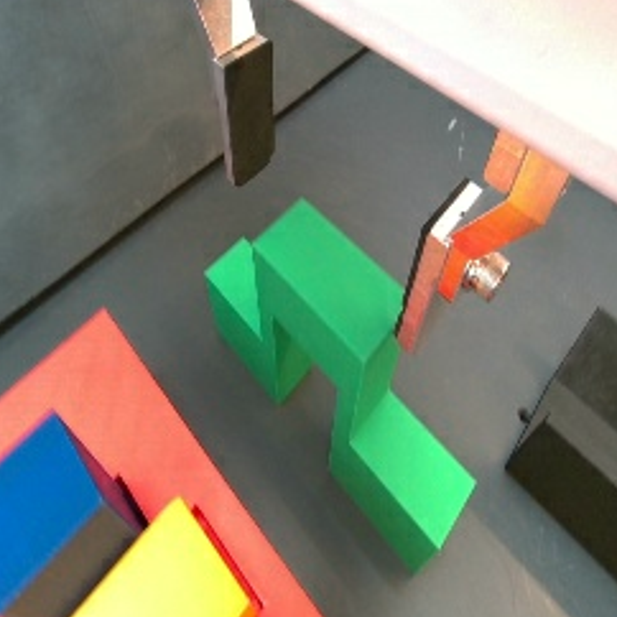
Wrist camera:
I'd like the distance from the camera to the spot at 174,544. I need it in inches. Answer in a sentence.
In camera coordinates, the spot at 174,544 has a depth of 5.1 in.
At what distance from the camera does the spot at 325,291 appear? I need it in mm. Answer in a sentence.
From where the picture was taken, the spot at 325,291 is about 155 mm away.
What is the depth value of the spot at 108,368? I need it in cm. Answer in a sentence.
From the viewpoint of this photo, the spot at 108,368 is 18.9 cm away.
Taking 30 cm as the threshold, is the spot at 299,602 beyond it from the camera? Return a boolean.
False
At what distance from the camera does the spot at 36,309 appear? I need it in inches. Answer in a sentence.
Measured from the camera, the spot at 36,309 is 10.6 in away.
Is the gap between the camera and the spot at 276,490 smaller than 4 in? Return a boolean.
False
